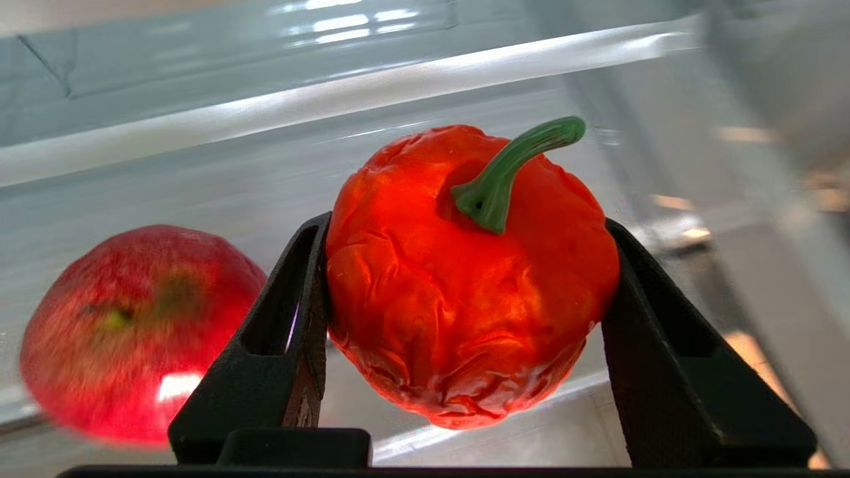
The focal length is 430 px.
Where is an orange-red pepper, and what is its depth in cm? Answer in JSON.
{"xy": [473, 266], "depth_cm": 8.2}
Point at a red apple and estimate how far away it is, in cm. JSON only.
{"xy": [143, 309], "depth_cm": 13.6}
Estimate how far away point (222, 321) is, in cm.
14.3
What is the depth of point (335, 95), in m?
0.19
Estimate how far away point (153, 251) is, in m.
0.14
